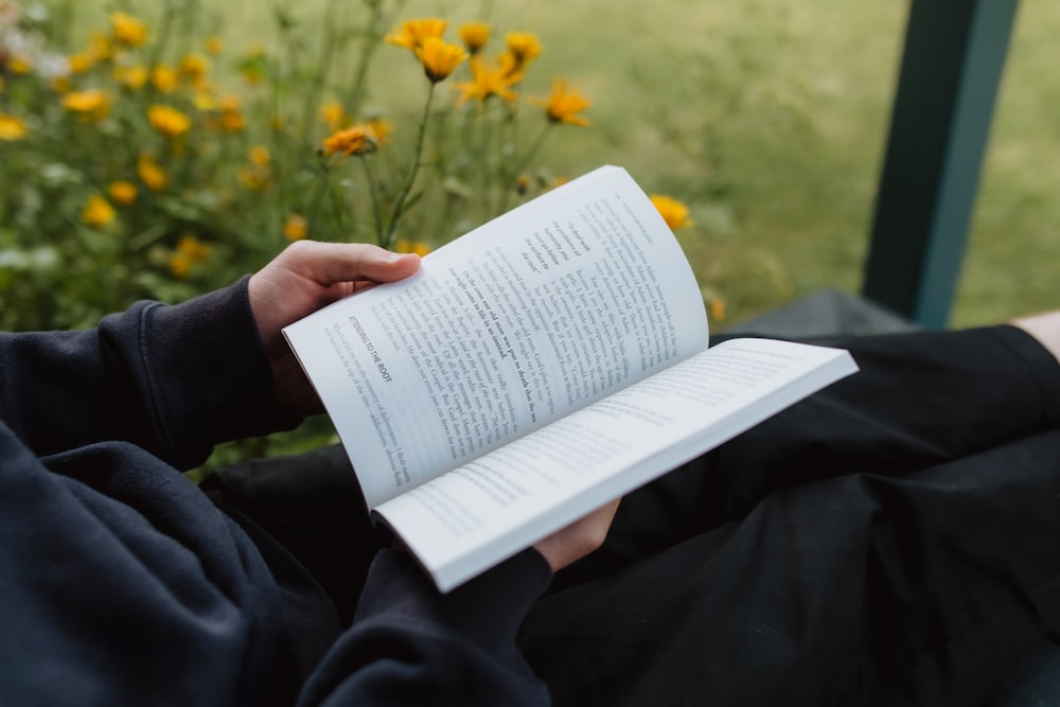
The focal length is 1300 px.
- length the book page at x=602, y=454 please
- ~21.5 centimeters
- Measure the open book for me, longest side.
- ~25.1 centimeters
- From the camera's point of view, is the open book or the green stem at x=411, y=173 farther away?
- the green stem
